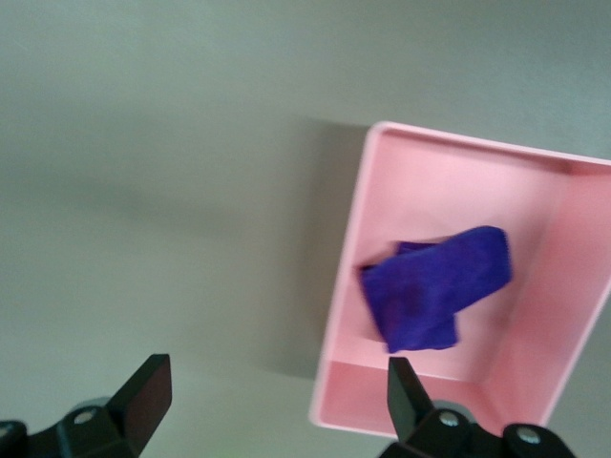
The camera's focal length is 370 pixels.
the pink bin @ (x=430, y=185) forward distance from tips along the gripper's pointing direction	25.6 cm
gripper-frame up/down to the pink bin @ (x=430, y=185)	Up by 8.0 cm
the purple cloth @ (x=416, y=290) sideways distance from gripper	Right by 13.6 cm
forward reach from the fingertips to the purple cloth @ (x=416, y=290)	24.9 cm
